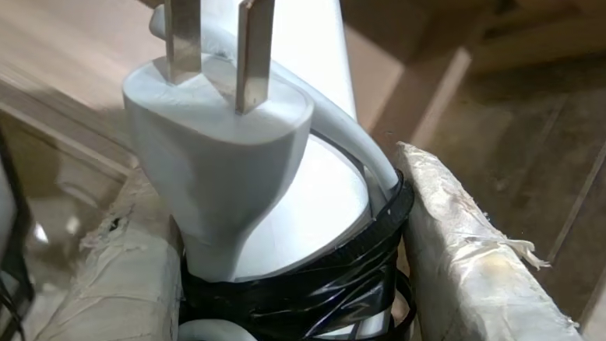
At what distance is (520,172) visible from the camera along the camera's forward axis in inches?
18.40

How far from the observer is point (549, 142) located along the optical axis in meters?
0.453

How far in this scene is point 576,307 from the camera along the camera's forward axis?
1.164 feet

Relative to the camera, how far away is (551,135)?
1.501 feet

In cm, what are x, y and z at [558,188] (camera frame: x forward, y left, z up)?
(41.9, -20.1, -1.5)

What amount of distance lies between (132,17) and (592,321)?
561mm

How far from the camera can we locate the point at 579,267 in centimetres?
36.7

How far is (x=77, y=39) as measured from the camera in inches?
23.12

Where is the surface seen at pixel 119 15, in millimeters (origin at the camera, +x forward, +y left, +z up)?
(605, 226, 190)

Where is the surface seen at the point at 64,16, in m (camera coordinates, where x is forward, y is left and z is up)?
(0.580, 0.286, 0.184)

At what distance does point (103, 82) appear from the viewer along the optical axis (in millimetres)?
601

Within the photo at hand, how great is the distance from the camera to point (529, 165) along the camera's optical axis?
0.462 meters

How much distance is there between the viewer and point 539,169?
0.449 metres
